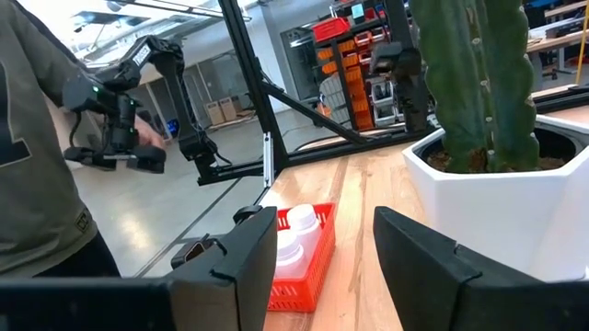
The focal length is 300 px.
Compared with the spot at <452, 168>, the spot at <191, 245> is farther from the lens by 17.9 cm.
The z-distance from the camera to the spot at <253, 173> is 85.8 cm.
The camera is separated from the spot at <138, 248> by 254.7 cm.
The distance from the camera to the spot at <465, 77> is 21.7 cm.
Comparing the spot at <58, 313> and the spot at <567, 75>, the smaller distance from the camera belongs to the spot at <58, 313>.
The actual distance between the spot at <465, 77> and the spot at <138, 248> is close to 285.9 cm.
